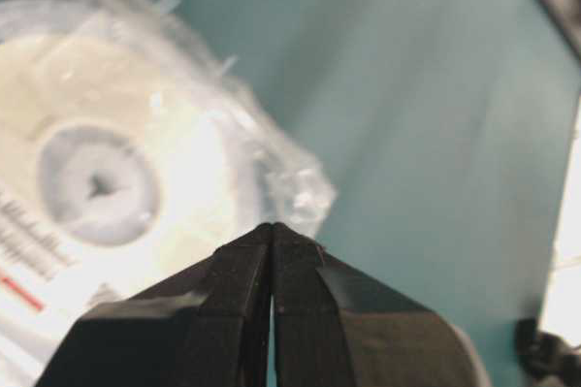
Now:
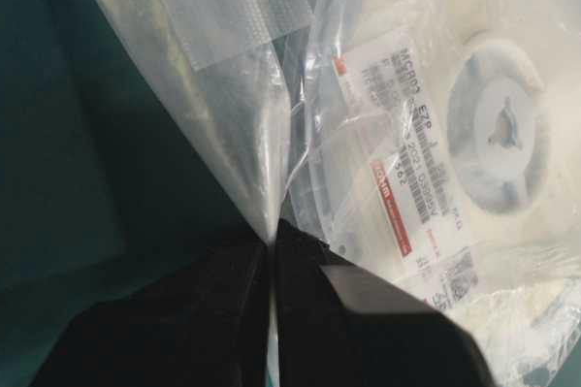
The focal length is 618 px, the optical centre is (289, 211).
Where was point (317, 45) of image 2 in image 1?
out of view
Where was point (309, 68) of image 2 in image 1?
out of view
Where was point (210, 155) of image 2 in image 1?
out of view
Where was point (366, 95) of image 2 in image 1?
out of view
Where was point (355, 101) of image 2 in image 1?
out of view
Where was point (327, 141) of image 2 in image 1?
out of view
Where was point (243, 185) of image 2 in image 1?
out of view
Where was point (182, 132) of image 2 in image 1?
out of view
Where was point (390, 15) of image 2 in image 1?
out of view
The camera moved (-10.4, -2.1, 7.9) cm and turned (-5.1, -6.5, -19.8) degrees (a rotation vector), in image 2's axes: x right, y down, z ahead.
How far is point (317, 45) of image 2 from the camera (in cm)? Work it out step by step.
In image 1: out of view, so can't triangulate
Estimated depth ≈ 16.8 cm
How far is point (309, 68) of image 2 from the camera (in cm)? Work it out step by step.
In image 1: out of view, so can't triangulate
Estimated depth ≈ 16.8 cm
